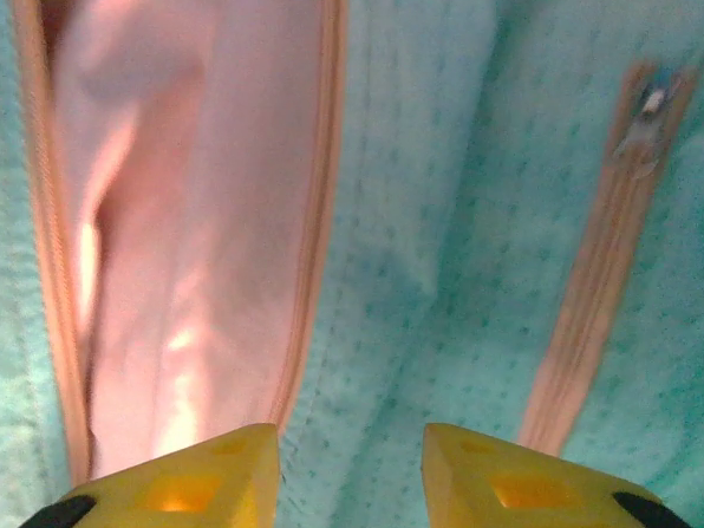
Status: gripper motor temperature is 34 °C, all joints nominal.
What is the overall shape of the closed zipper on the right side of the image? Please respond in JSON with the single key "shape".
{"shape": "long, narrow strip"}
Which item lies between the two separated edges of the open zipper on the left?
A smooth pink fabric lies between the two edges of the open zipper.
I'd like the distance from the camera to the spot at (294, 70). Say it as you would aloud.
One hundred millimetres.
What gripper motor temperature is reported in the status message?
34 °C
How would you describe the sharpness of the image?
The image is somewhat soft and blurry, with fine details not clearly resolved.
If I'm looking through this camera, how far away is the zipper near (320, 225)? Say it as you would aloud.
One hundred ten millimetres.
